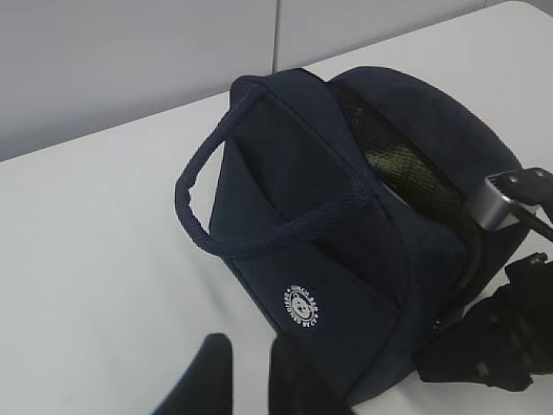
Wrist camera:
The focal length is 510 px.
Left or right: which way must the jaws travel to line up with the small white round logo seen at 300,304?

Right

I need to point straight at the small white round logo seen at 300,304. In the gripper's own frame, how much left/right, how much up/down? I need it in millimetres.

Right: 38 mm, down: 105 mm

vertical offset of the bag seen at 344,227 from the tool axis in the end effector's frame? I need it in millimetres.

Down: 31 mm

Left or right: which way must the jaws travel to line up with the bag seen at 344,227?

Right

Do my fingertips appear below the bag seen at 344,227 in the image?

Yes

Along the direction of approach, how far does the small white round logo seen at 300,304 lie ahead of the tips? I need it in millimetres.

222 mm

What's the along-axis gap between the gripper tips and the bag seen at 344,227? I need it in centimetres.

18.1 cm

